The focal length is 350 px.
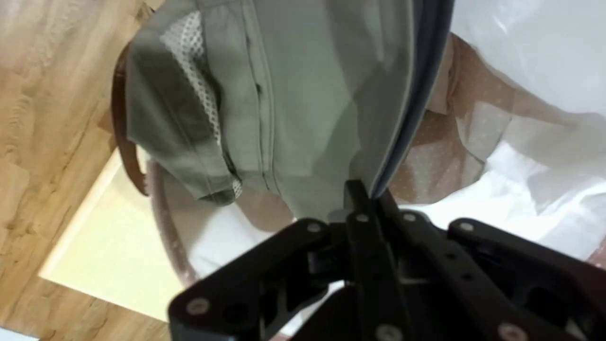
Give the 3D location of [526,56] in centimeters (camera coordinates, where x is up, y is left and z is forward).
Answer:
(10.1, -19.3, 30.3)

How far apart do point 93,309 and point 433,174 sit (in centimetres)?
178.0

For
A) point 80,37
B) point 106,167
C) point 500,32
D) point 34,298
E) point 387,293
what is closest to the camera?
point 387,293

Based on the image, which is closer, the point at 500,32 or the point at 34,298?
the point at 500,32

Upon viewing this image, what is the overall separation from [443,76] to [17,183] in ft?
4.836

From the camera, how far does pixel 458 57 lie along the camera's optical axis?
1.708 ft

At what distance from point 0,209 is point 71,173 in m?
0.344

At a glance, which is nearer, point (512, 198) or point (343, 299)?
point (343, 299)

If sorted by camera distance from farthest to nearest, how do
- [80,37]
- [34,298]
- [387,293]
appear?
[34,298] > [80,37] > [387,293]

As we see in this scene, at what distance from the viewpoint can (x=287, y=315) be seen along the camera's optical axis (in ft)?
0.358

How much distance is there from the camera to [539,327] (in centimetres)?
7.1

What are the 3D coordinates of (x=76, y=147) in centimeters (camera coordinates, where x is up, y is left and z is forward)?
(8.4, 79.8, 121.3)

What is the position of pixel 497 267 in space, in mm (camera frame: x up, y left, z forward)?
(-31, -63, 113)

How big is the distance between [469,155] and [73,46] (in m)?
1.147

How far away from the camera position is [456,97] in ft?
1.692

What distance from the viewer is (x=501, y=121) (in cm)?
38.5

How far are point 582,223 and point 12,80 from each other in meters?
1.424

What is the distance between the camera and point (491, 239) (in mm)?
113

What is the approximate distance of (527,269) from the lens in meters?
0.102

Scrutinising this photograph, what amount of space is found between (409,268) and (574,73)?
290 millimetres

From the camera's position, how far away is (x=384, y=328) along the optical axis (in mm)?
70

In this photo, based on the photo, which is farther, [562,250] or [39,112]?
[39,112]

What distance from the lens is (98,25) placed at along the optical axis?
1.020 meters
